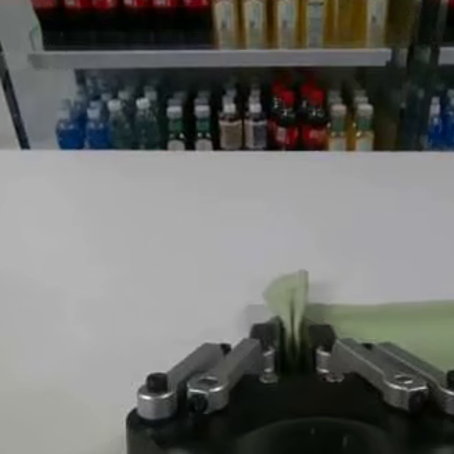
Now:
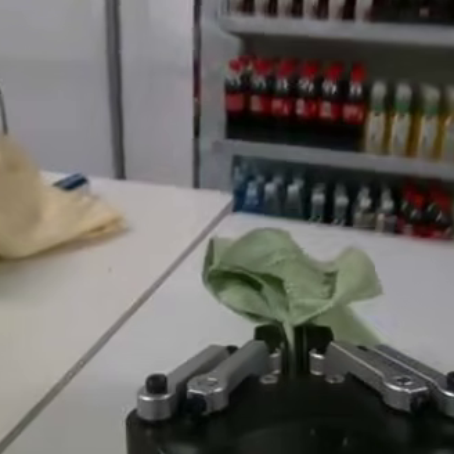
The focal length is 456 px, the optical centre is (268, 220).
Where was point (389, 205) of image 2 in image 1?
[258, 107]
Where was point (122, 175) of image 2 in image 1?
out of view
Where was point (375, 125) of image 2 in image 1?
[224, 9]
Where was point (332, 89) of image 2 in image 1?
out of view
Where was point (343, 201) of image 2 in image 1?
[205, 110]
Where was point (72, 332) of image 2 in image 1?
out of view
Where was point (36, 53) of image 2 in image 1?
out of view
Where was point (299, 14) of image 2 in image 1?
out of view
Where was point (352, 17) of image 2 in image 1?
out of view
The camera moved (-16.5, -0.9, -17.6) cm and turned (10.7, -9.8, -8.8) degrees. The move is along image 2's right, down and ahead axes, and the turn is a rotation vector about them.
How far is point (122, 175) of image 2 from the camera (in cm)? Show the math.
Same point in image 1: out of view, so can't triangulate
Depth ≈ 224.6 cm
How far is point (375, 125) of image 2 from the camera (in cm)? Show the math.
Same point in image 1: (224, 9)
Lens distortion: small
Corrected for the turn = (224, 9) rotated by (-10.7, 9.8, 8.8) degrees = (327, 106)
Parallax in x = 327 - 375 = -48 px
Pixels from centre = 327 - 268 = 59 px
Depth = (focal length * move right - pixels from centre * move ahead) / parallax = (456 * (-16.5) - 59 * (-17.6)) / (-48) = (-7524 - (-1038.4)) / (-48) = -6485.6 / (-48) = 135.1 cm
